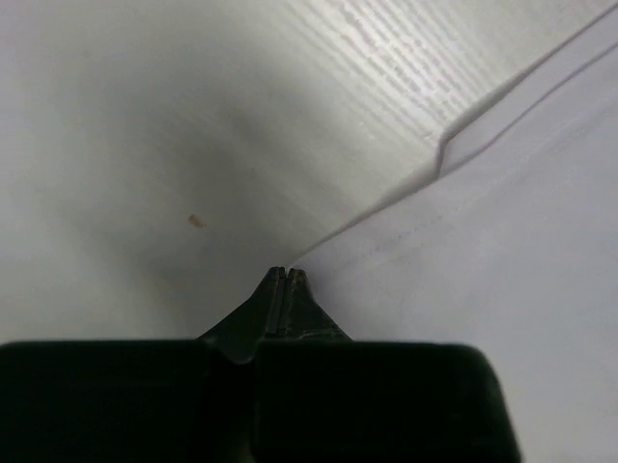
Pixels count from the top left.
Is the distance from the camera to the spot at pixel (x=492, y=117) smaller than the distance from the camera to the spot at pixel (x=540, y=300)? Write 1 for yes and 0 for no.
1
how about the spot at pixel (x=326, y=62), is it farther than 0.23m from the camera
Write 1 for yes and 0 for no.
0
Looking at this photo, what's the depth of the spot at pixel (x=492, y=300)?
0.163m
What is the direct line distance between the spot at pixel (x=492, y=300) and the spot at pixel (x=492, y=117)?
0.077m
